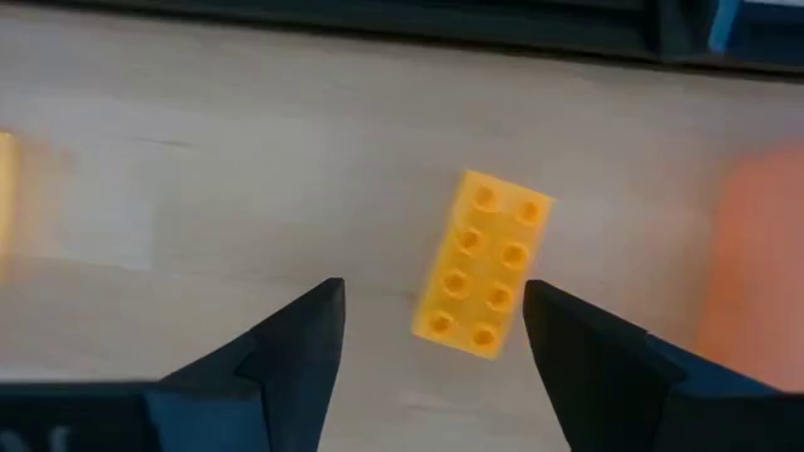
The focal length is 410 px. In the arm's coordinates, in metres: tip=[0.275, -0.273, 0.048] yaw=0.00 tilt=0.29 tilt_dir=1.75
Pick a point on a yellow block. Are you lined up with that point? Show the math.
Yellow block: at (484, 279)
Spot straight below the gripper: (434, 266)
Error right in the picture ≈ 0.018 m
Error up in the picture ≈ -0.004 m
Picture right, in the arm's axes = (cos(yaw), sin(yaw)) = (cos(0.00), sin(0.00)) = (1.000, 0.000)
Picture up, in the arm's axes = (-sin(yaw), cos(yaw)) = (0.000, 1.000)
Move = error right * picture right + error up * picture up = 0.018 * (1.000, 0.000) + (-0.004) * (0.000, 1.000) = (0.018, -0.004) m
New position = tip + move = (0.275, -0.273) + (0.018, -0.004) = (0.293, -0.277) m
Length of the move = sqrt(0.018^2 + (-0.004)^2) = 0.018 m
Lined up (within 0.02 m)? 0.018 < 0.02, so yes
